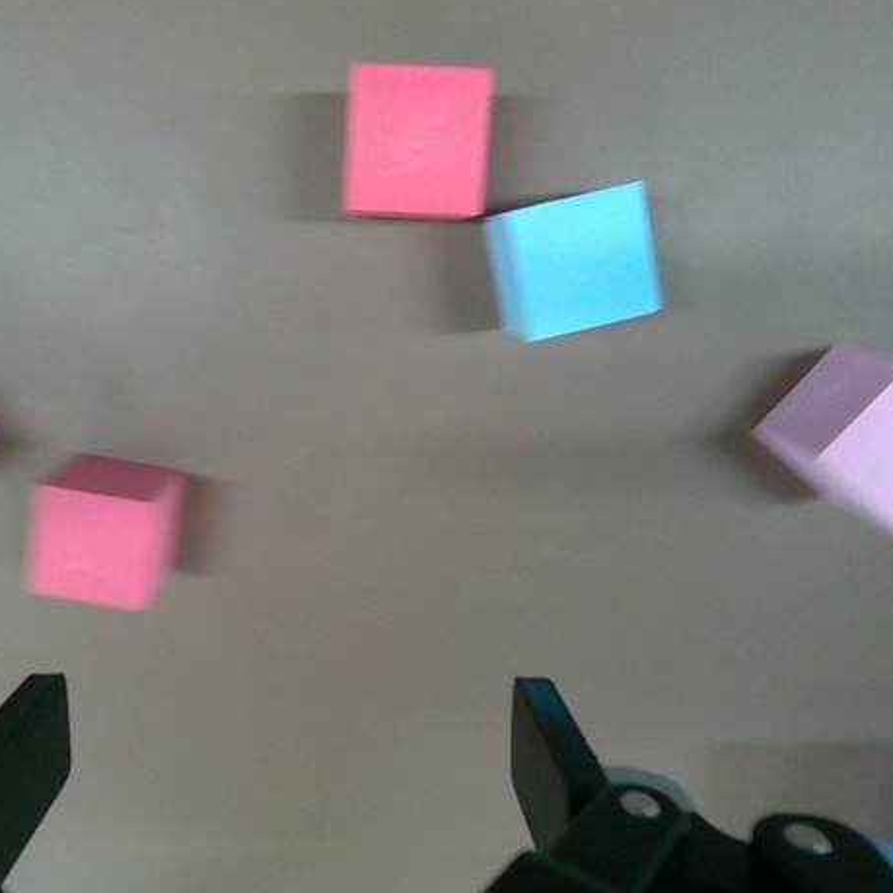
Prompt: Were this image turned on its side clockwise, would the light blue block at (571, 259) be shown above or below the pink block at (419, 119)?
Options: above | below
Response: below

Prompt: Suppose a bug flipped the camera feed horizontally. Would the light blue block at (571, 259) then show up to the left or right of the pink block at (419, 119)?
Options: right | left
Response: left

